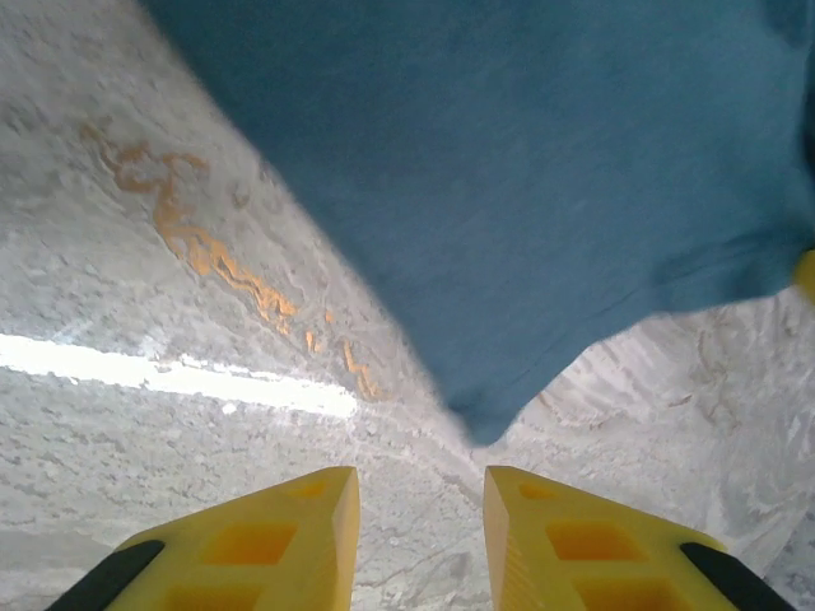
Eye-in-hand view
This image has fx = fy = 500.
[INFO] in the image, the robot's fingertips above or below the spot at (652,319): below
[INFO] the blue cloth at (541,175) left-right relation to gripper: right
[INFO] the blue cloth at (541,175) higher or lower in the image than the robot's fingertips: higher
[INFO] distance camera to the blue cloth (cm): 17.6
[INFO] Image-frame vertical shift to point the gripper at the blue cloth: up
